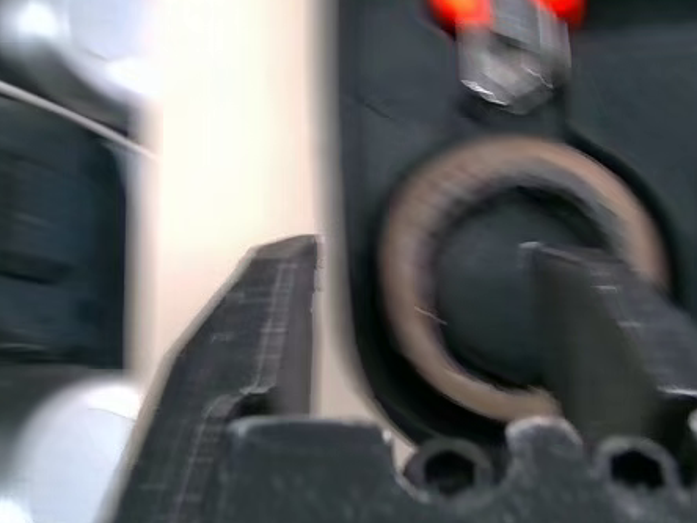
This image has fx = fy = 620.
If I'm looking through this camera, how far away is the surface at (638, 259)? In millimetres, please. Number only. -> 107
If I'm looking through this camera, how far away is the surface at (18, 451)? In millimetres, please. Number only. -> 260
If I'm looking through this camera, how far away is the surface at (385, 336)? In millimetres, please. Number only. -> 115
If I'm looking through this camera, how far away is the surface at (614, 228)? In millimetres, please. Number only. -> 108
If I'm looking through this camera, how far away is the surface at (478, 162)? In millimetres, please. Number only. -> 114
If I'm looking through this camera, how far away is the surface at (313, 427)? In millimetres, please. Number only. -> 54
